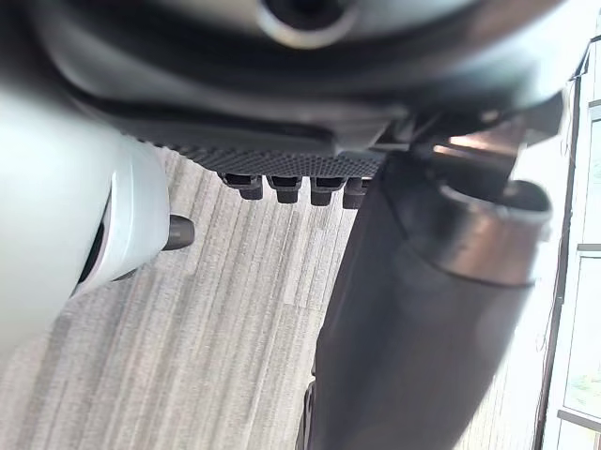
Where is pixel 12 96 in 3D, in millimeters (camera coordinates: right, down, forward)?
(-64, -31, 58)

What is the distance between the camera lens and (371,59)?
0.142 ft

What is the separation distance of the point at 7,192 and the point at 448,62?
97 millimetres

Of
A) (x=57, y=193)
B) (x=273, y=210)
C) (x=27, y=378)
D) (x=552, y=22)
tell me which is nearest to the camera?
(x=552, y=22)

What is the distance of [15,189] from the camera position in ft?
0.217

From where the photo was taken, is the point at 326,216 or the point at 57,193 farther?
the point at 326,216

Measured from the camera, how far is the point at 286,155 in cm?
6.7

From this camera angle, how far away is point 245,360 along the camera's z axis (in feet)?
2.060

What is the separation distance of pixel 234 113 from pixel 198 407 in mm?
673

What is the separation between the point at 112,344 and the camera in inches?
19.37

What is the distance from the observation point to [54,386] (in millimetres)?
449

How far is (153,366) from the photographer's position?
52.6 centimetres

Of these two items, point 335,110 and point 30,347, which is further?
point 30,347

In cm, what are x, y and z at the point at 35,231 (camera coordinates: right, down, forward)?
(-7.6, -0.2, 7.6)

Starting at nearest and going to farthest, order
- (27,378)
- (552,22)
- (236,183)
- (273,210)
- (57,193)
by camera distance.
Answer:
(552,22) < (57,193) < (236,183) < (27,378) < (273,210)

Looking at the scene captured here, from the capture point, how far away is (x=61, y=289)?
0.328ft

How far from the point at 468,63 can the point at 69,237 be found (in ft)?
0.379

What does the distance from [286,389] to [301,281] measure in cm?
26.5

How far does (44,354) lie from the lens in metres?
0.442

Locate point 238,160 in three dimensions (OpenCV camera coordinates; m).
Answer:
(-0.020, -0.021, 0.075)

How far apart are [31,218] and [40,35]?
0.167ft

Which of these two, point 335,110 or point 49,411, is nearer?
point 335,110
